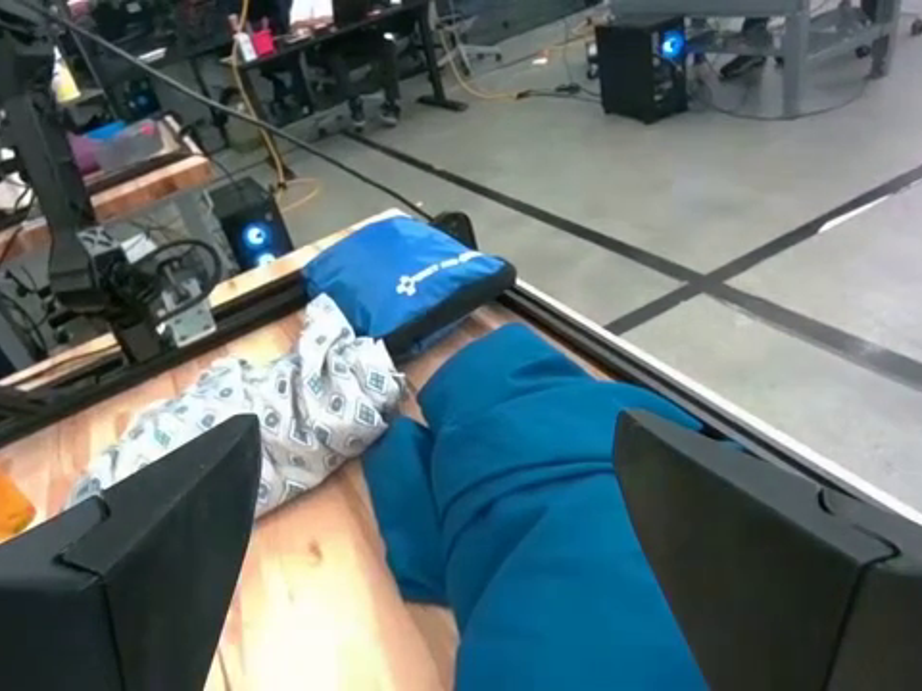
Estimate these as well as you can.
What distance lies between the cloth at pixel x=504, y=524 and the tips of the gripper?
approx. 252 mm

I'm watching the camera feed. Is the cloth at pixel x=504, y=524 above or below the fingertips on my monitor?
below

